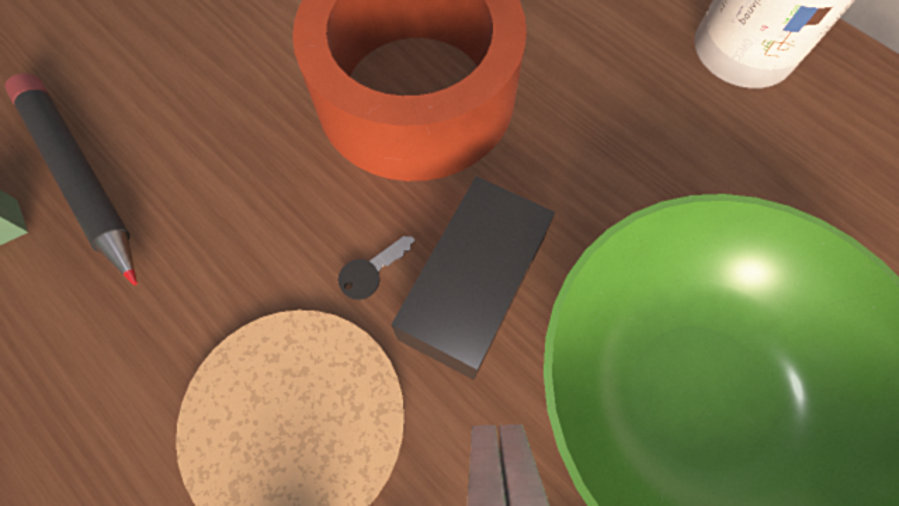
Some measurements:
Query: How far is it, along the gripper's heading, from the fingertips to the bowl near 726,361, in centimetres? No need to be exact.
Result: 11 cm.
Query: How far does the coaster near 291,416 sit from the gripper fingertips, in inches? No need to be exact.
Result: 5 in.
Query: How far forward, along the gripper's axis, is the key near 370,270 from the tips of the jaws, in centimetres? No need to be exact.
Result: 12 cm.
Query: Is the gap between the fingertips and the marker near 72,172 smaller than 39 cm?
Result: Yes.
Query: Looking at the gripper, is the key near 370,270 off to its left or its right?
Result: Left.
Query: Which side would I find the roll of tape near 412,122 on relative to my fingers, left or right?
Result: Left.
